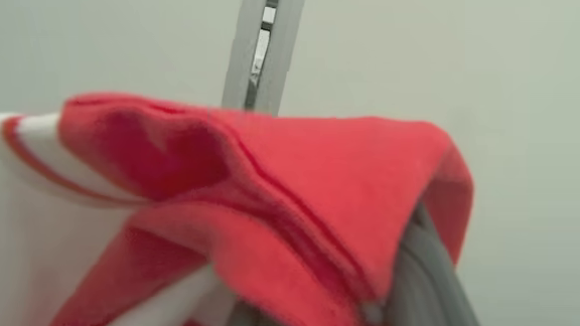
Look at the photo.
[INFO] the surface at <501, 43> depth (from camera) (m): 0.753
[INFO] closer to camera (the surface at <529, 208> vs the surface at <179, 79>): surface at <179, 79>
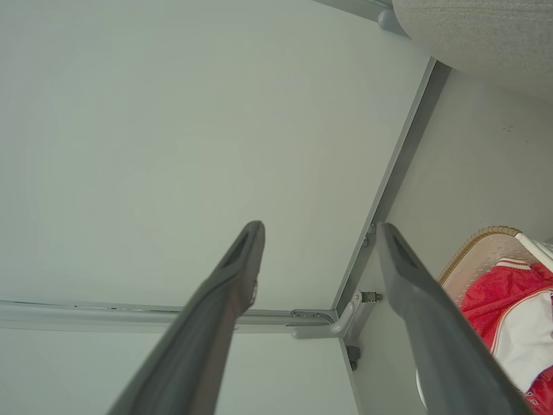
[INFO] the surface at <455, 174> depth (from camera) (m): 0.615
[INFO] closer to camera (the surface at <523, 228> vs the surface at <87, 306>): surface at <523, 228>
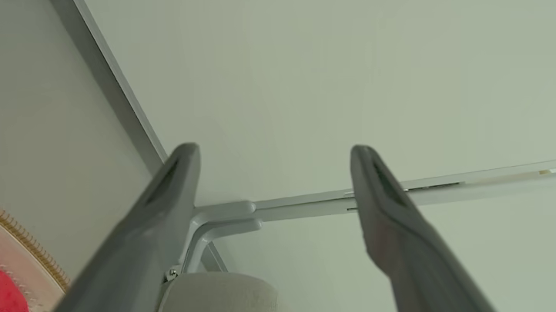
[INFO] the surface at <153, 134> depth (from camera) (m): 0.839
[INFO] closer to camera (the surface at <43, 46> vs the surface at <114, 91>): surface at <43, 46>
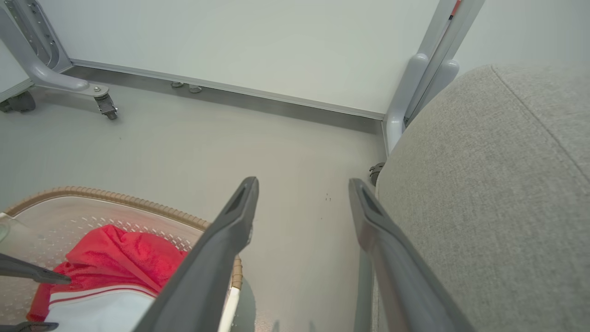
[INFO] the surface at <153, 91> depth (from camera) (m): 0.694
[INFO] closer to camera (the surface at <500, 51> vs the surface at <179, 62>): surface at <500, 51>
